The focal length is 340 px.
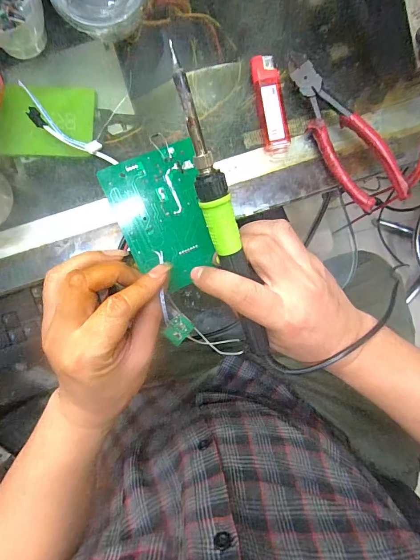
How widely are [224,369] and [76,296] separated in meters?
0.295

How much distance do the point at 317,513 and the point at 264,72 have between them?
37.8cm

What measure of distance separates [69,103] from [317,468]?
1.394 feet

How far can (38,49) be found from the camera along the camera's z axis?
313 mm

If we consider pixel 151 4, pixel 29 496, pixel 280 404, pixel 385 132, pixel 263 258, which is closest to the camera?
pixel 263 258

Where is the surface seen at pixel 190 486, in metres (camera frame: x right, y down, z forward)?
(-0.017, 0.178, 0.295)

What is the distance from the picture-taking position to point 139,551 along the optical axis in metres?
0.248

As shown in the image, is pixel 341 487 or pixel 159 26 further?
pixel 159 26

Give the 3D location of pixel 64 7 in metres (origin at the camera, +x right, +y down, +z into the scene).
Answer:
(-0.119, -0.223, 0.279)

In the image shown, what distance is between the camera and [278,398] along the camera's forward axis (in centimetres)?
48.3

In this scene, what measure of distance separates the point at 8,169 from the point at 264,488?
1.275 feet

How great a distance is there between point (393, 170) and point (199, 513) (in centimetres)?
31.4

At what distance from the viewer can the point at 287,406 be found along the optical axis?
47.9cm

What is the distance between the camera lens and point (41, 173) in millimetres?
353

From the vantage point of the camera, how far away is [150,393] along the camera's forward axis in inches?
19.14

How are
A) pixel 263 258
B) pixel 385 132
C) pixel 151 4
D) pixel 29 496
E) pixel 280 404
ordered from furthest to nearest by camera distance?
pixel 280 404 > pixel 151 4 > pixel 385 132 > pixel 29 496 > pixel 263 258

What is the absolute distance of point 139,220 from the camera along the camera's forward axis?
0.282 metres

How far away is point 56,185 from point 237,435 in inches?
12.42

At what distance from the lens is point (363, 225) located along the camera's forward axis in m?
0.884

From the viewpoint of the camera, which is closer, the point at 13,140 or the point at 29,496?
the point at 29,496

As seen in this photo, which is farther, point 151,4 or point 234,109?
point 151,4

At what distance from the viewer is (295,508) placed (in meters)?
0.287

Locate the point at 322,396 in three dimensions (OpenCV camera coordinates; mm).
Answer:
(157, 162, 475)
